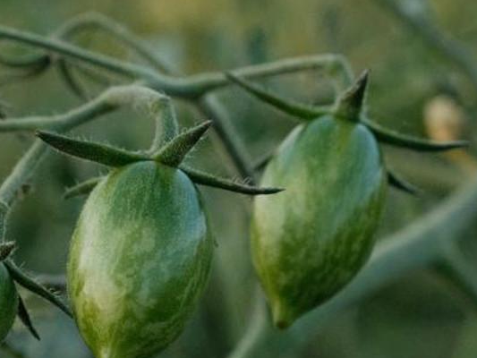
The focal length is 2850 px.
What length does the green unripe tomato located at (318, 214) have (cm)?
3.6 cm
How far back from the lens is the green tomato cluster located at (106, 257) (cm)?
45.1 cm
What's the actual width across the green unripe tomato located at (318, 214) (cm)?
2.1 cm
